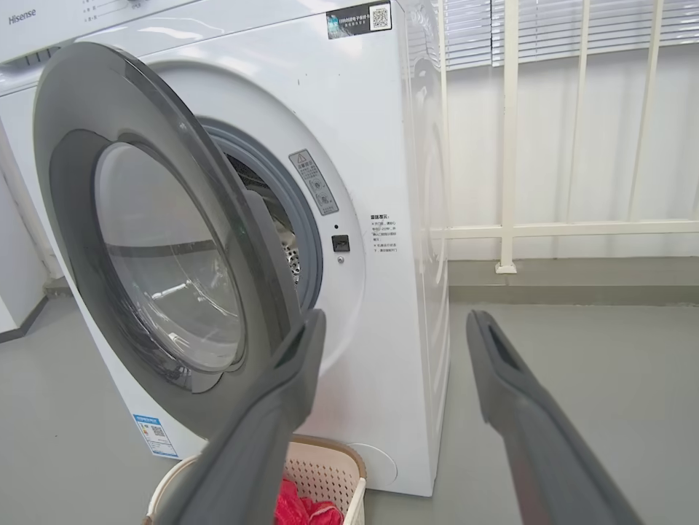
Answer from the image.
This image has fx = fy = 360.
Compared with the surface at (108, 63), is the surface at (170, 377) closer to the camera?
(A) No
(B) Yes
(A)

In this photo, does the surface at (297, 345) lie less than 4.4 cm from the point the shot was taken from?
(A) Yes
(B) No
(B)

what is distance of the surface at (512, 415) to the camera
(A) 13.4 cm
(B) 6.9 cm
(B)

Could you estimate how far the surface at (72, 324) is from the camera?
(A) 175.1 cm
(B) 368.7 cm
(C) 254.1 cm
(A)

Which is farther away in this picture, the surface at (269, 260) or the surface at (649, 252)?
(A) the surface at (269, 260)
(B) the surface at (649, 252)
(B)

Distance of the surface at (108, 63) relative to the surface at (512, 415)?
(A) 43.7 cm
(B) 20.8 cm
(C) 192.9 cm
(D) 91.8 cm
(A)

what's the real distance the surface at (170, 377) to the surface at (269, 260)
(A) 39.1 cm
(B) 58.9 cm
(A)

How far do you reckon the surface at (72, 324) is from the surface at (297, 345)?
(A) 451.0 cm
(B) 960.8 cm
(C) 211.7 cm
(C)

